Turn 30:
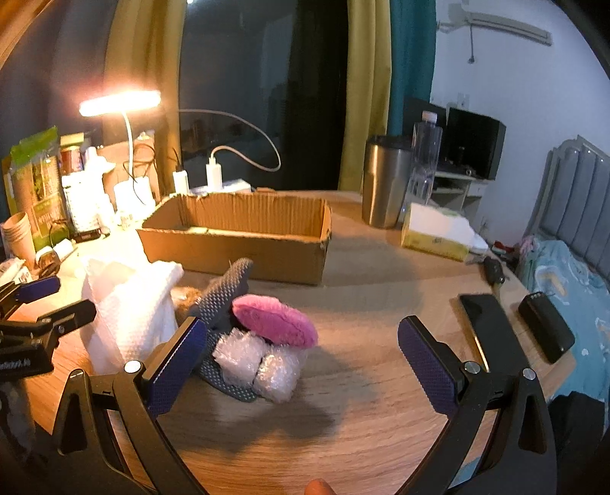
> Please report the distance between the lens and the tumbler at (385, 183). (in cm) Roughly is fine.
37
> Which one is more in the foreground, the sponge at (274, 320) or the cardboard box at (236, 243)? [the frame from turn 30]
sponge
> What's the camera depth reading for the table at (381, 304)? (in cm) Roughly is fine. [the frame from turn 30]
26
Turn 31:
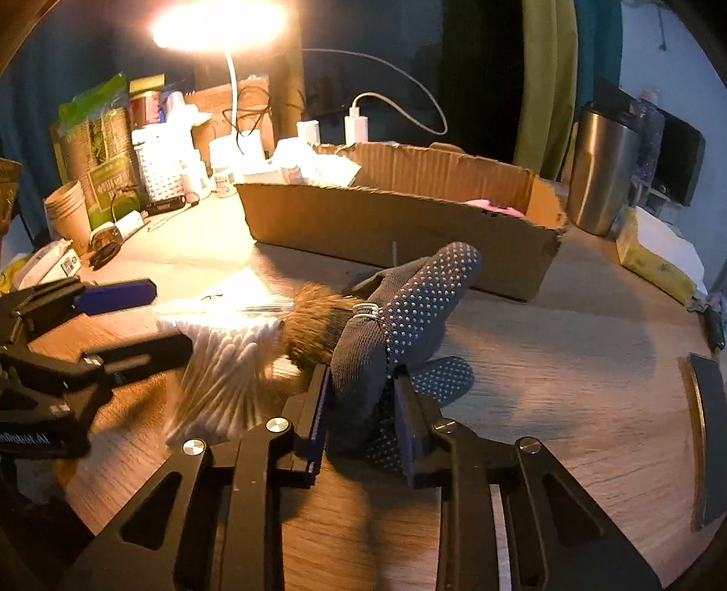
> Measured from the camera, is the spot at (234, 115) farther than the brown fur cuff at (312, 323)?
yes
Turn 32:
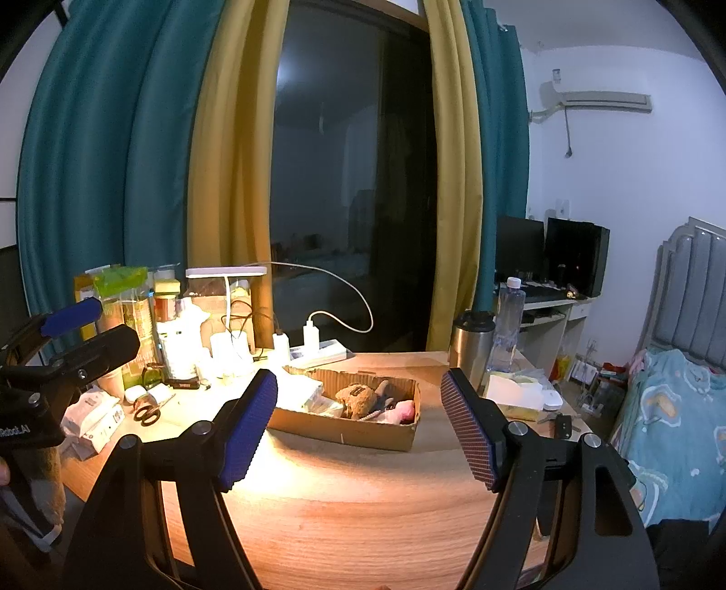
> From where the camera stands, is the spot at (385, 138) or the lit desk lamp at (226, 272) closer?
lit desk lamp at (226, 272)
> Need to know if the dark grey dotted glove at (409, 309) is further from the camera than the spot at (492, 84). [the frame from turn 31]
no
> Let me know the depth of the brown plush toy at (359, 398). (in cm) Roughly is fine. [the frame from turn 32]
45
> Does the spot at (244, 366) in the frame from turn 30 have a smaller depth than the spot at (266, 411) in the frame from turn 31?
no
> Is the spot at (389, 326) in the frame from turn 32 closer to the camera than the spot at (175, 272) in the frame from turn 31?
no
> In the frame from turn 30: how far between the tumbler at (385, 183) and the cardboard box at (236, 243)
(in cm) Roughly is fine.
27
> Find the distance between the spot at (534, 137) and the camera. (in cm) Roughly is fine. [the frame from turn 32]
156
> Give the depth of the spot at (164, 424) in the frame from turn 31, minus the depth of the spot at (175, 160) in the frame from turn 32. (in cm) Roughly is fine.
-50
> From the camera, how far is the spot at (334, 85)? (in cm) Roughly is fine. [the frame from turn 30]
87
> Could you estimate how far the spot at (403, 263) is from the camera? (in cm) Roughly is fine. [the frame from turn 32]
121
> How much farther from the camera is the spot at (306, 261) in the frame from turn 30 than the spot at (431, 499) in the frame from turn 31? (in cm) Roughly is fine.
16
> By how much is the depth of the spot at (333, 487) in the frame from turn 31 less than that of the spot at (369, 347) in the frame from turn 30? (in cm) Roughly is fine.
10
